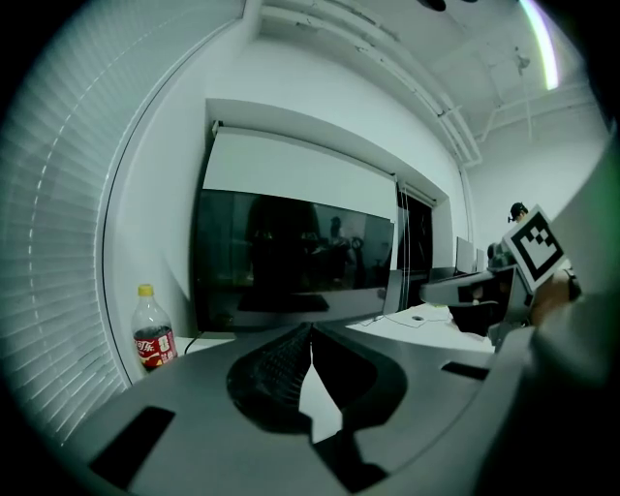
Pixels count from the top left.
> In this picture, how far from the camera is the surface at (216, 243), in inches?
12.4
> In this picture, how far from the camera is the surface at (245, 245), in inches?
13.2
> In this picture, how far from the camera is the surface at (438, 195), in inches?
48.0
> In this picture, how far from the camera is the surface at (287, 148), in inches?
28.4
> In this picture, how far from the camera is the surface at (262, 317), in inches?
14.2
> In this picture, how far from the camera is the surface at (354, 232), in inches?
17.0
